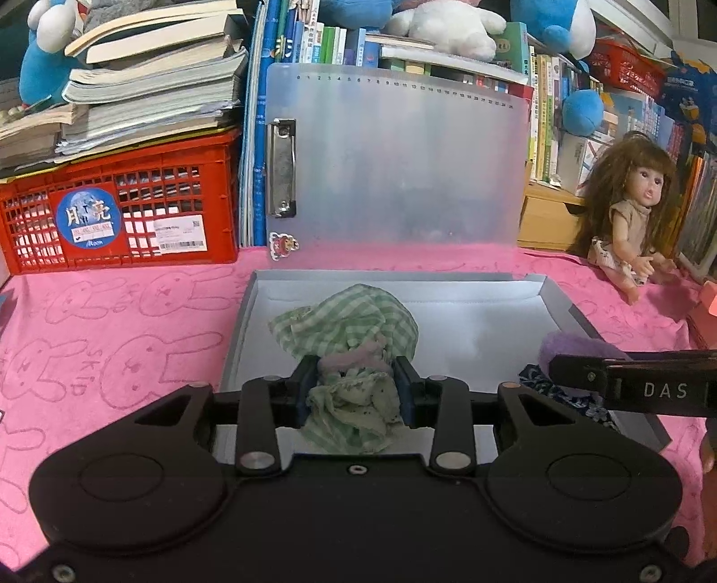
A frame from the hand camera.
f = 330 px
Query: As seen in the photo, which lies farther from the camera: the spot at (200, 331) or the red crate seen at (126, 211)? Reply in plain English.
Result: Of the spot at (200, 331) and the red crate seen at (126, 211), the one with the larger depth is the red crate seen at (126, 211).
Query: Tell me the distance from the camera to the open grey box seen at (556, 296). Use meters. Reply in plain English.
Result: The range from the camera to the open grey box seen at (556, 296) is 0.303 metres.
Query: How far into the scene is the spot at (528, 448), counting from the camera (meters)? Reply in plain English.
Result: From where the picture was taken, the spot at (528, 448) is about 0.058 metres away.
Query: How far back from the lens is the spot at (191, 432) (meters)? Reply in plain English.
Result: The camera is separated from the spot at (191, 432) by 0.064 metres.
